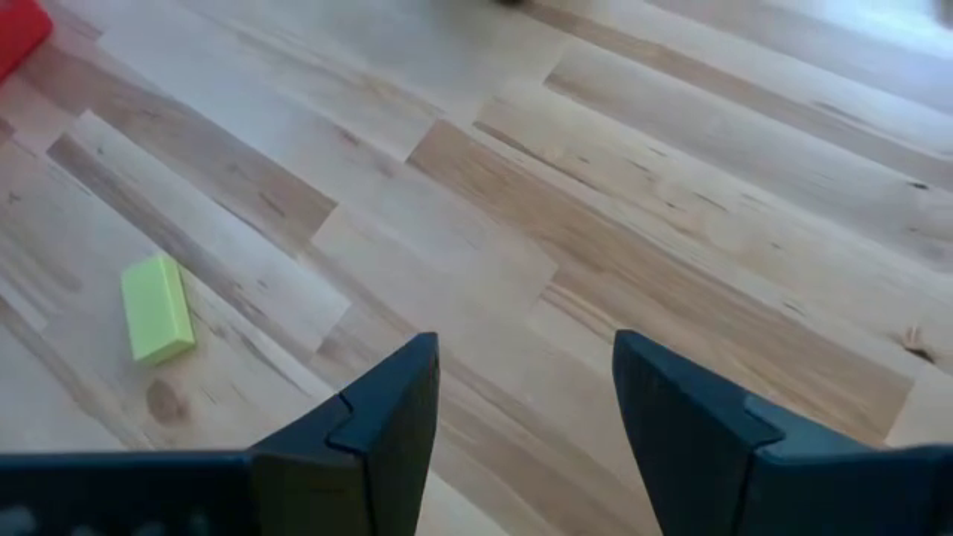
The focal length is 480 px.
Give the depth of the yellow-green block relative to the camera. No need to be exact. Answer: 11 inches
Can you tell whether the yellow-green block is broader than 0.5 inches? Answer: Yep
